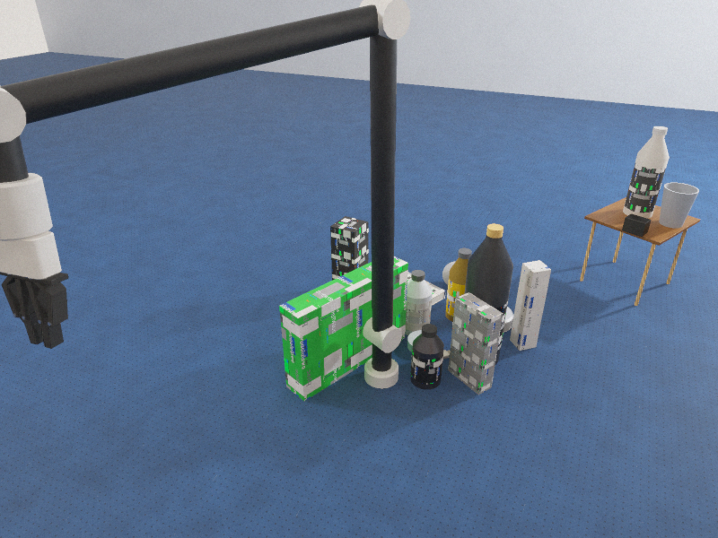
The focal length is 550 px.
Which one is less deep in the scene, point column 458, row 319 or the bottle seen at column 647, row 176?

point column 458, row 319

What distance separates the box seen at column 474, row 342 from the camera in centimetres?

105.4 cm

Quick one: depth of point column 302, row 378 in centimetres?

104.8 cm

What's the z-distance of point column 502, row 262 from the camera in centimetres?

104.5 cm

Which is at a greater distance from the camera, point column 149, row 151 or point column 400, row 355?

point column 149, row 151

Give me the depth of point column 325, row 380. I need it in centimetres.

110.0 cm

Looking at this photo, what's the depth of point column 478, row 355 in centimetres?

105.4 cm

